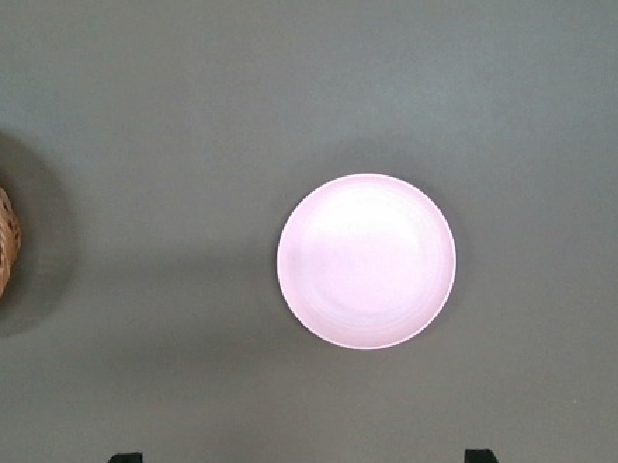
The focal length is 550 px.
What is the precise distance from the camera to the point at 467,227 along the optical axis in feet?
1.983

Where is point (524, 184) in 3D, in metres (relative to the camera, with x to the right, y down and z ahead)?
(0.240, -0.052, 0.595)

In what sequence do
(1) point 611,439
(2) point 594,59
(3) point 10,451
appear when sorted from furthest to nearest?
1. (3) point 10,451
2. (1) point 611,439
3. (2) point 594,59

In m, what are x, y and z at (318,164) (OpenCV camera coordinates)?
(0.011, -0.073, 0.607)

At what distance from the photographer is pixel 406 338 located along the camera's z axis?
0.596m

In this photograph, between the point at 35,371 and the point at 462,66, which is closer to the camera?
the point at 462,66

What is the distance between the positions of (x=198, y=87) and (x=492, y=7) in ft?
1.065

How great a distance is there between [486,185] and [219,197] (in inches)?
11.72

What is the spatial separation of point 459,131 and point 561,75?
0.402ft

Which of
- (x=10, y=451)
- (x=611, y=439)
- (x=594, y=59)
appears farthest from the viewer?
(x=10, y=451)

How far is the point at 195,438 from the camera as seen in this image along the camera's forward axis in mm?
657

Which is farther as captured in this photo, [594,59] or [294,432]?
[294,432]

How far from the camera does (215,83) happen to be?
604 mm

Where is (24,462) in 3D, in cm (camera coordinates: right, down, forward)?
(-35.3, 28.8, 67.6)

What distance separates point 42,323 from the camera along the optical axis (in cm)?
65.2

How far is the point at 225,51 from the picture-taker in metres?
0.599

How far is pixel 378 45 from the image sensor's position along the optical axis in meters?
0.588

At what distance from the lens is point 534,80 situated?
581 millimetres

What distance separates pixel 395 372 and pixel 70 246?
0.404 meters

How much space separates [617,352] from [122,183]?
1.983 ft

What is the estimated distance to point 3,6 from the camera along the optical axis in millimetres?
609

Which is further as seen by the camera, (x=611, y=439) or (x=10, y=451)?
(x=10, y=451)

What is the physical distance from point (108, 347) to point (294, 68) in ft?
1.271
